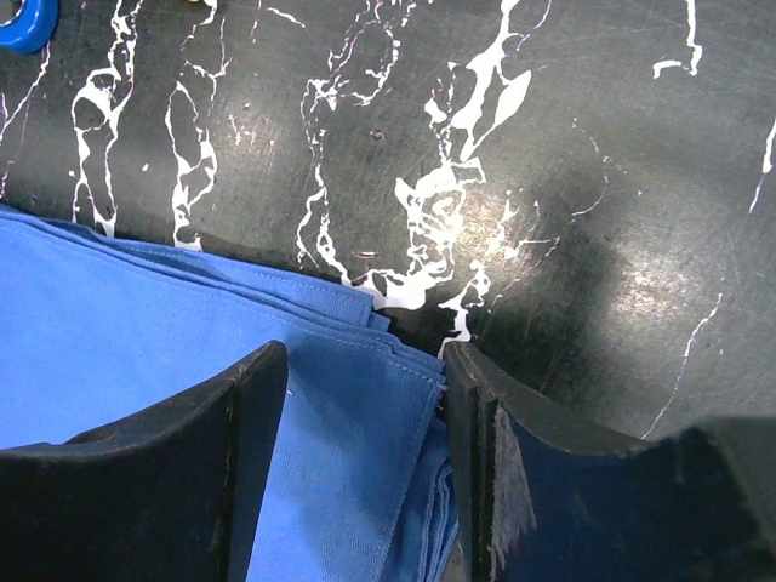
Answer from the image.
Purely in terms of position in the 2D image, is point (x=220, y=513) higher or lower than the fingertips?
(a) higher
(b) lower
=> b
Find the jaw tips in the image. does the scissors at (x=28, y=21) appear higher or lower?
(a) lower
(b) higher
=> b
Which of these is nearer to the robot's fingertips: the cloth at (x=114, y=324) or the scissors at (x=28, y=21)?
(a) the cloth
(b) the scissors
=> a
